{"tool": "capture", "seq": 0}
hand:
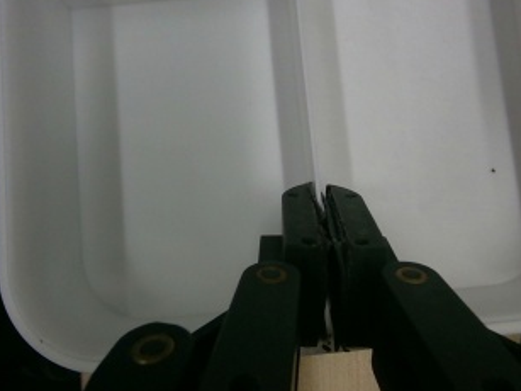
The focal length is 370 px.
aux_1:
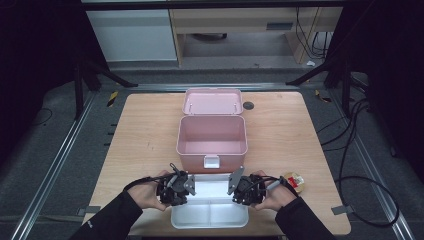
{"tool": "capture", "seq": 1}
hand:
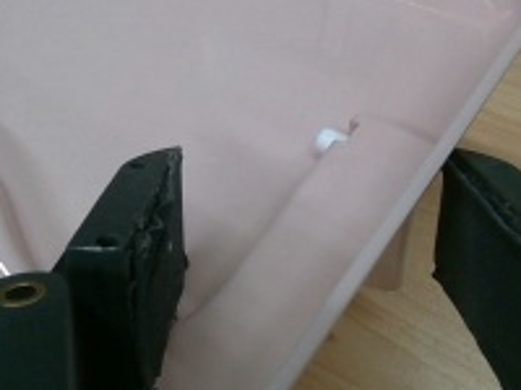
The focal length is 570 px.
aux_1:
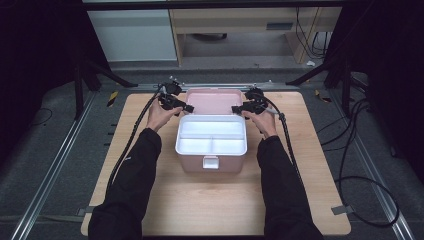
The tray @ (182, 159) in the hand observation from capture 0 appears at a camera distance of 174 millimeters.
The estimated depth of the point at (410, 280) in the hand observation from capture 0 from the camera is 67 millimeters.
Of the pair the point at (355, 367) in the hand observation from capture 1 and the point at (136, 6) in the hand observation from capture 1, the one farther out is the point at (355, 367) in the hand observation from capture 1.
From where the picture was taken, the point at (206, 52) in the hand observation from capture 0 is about 176 millimeters away.
